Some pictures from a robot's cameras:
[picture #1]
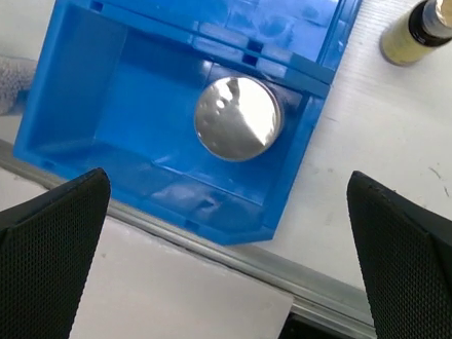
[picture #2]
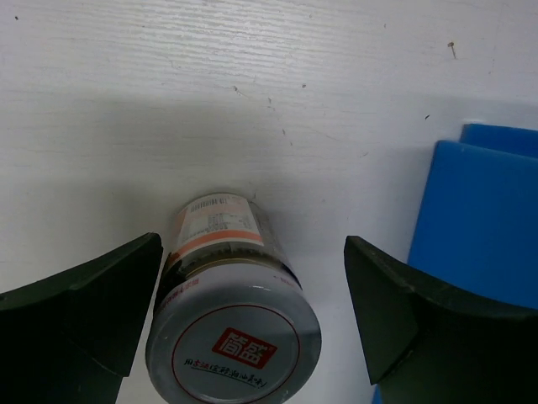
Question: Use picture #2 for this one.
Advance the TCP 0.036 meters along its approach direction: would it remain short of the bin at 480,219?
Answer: No

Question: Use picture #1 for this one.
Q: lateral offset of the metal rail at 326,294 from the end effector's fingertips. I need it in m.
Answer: Right by 0.094 meters

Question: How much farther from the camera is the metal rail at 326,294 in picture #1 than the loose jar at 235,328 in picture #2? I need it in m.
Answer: 0.319 meters

